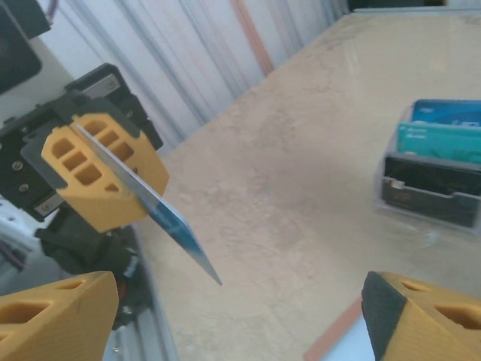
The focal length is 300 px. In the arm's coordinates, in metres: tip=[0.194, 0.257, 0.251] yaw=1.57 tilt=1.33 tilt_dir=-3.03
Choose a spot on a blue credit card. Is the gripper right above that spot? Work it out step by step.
Blue credit card: at (425, 139)
Spot straight below the gripper: below the picture
Error right in the picture ≈ 0.137 m
Error up in the picture ≈ 0.219 m
Picture right, in the arm's axes = (cos(yaw), sin(yaw)) = (cos(1.57), sin(1.57)) = (0.001, 1.000)
Picture up, in the arm's axes = (-sin(yaw), cos(yaw)) = (-1.000, 0.001)
Move = error right × picture right + error up × picture up = 0.137 × (0.001, 1.000) + 0.219 × (-1.000, 0.001) = (-0.219, 0.137) m
New position = tip + move = (0.194, 0.257) + (-0.219, 0.137) = (-0.025, 0.394) m
Length of the move = √((-0.219)² + 0.137²) = 0.258 m
Lined up (within 0.02 m)? 0.258 ≥ 0.02, so no
